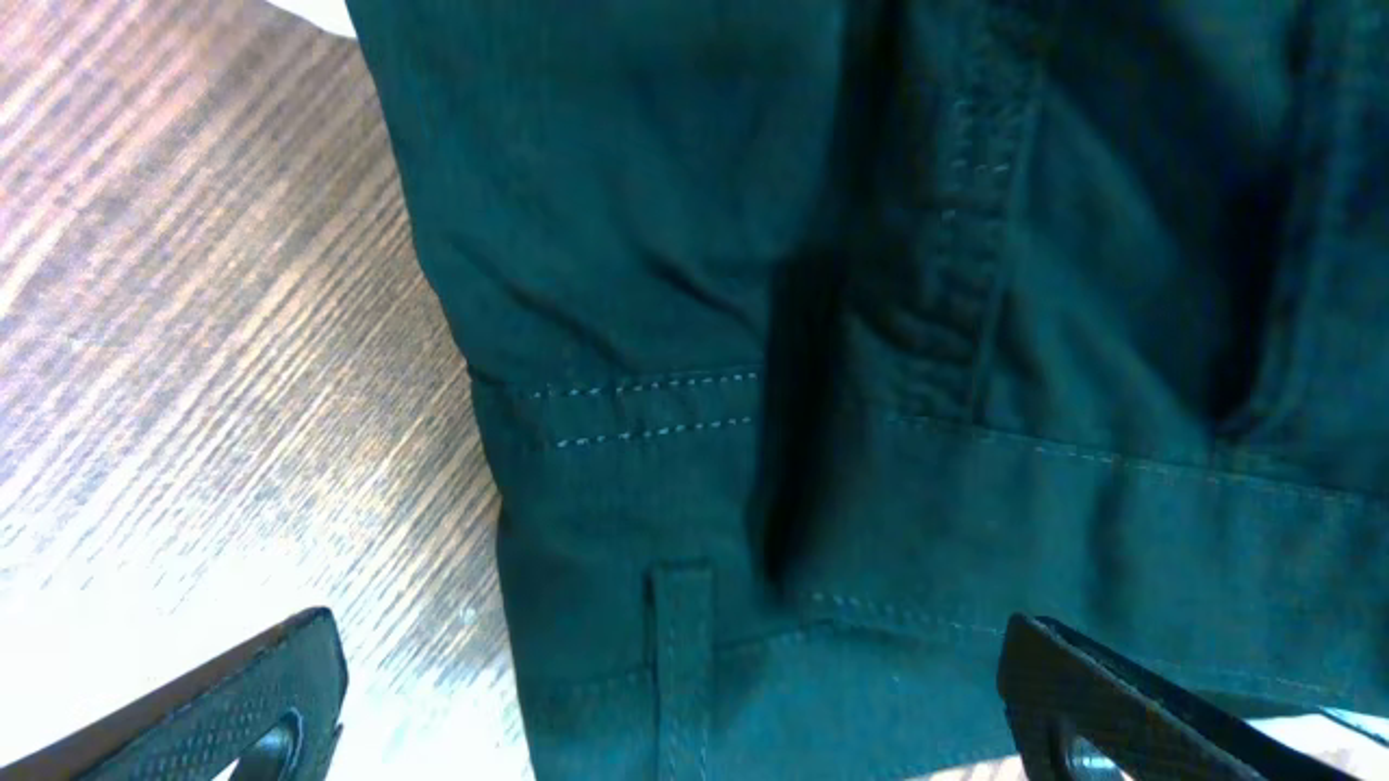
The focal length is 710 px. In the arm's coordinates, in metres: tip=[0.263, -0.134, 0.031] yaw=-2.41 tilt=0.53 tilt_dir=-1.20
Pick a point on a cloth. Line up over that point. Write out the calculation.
Cloth: pixel (840, 326)
Spot straight below the gripper: (654, 600)
Offset right in the picture ≈ 0.031 m
Offset up in the picture ≈ 0.048 m
Picture right, in the arm's axes = (cos(yaw), sin(yaw)) = (cos(-2.41), sin(-2.41)) = (-0.744, -0.668)
Picture up, in the arm's axes = (-sin(yaw), cos(yaw)) = (0.668, -0.744)
Move = offset right · picture right + offset up · picture up = 0.031 · (-0.744, -0.668) + 0.048 · (0.668, -0.744) = (0.009, -0.056) m
New position = tip + move = (0.263, -0.134) + (0.009, -0.056) = (0.272, -0.190) m
Length of the move = √(0.009² + (-0.056)²) = 0.057 m
Lined up before moving (within 0.02 m)? 0.057 ≥ 0.02, so no
